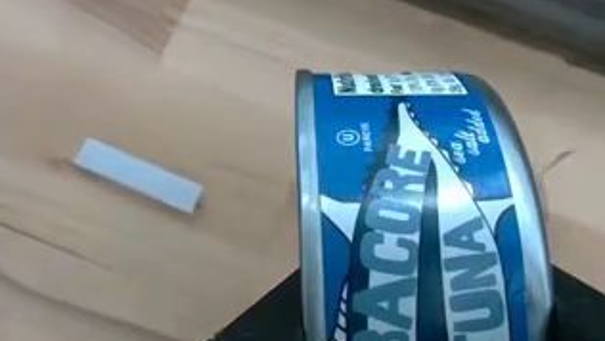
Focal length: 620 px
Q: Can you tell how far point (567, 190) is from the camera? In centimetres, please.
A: ~19.1 centimetres
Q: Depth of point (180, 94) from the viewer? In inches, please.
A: ~8.2 inches
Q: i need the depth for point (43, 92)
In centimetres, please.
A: ~21.0 centimetres
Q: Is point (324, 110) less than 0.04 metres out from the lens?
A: No
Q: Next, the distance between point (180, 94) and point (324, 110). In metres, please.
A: ~0.123 metres
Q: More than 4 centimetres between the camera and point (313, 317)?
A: Yes
